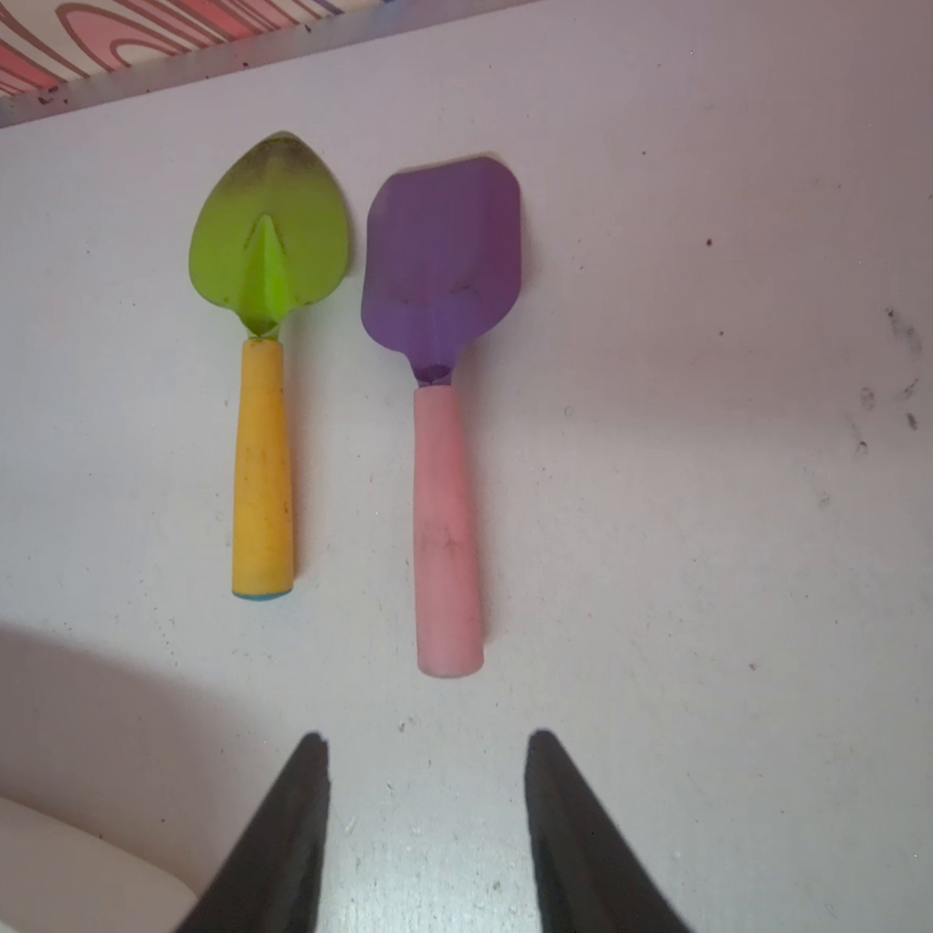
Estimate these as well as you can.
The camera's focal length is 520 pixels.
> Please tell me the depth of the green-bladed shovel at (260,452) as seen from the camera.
21.8 cm
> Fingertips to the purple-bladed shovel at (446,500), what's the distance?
10.7 cm
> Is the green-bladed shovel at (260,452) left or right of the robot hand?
Left
